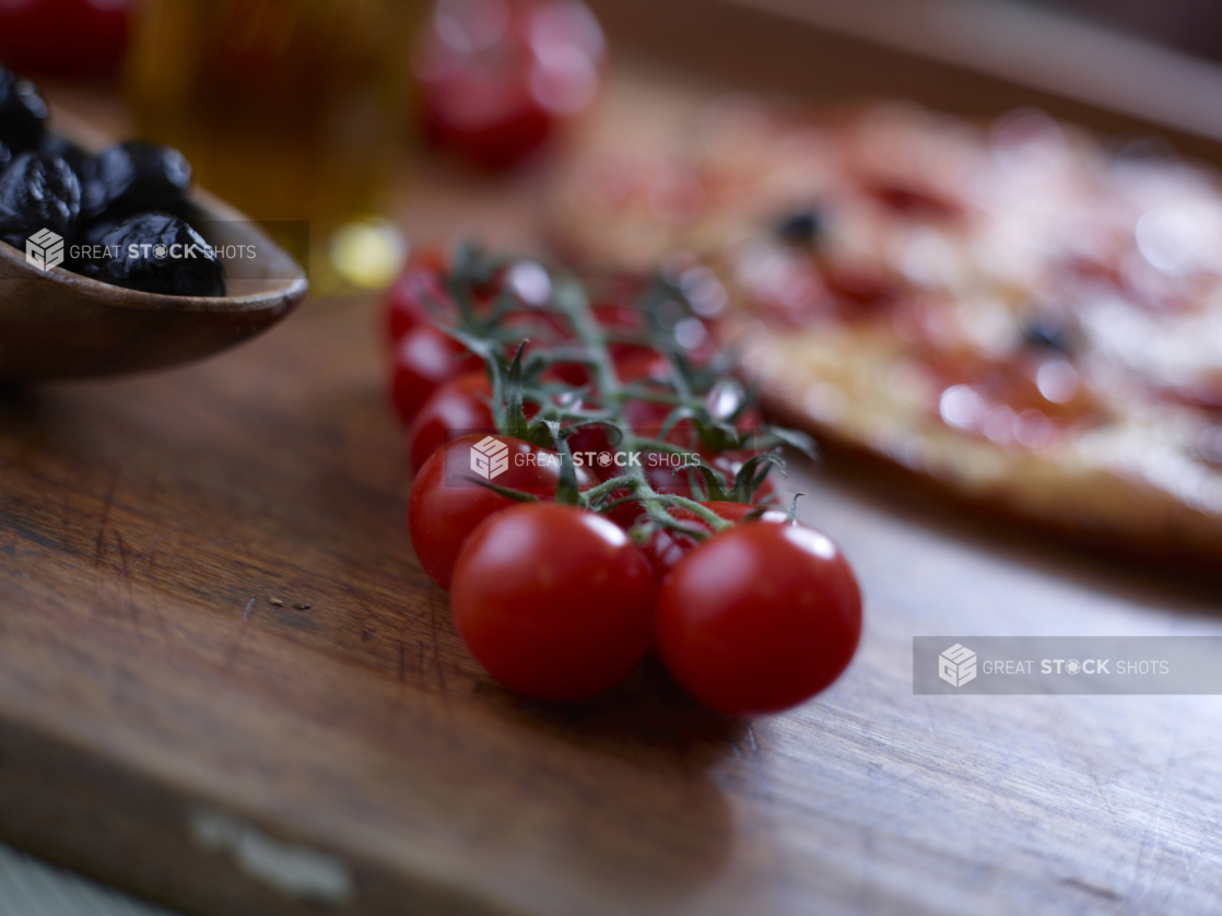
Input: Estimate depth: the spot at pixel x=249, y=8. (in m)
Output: 0.324 m
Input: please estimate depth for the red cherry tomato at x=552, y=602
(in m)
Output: 0.218 m
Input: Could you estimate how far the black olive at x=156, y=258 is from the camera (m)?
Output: 0.242 m
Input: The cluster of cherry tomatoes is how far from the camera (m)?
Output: 0.230 m
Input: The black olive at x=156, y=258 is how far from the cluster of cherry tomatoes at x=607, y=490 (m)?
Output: 0.083 m
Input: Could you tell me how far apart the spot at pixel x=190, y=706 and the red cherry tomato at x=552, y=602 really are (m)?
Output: 0.056 m
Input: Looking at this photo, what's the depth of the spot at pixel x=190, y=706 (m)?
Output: 0.221 m
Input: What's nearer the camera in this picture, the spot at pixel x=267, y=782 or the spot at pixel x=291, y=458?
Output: the spot at pixel x=267, y=782
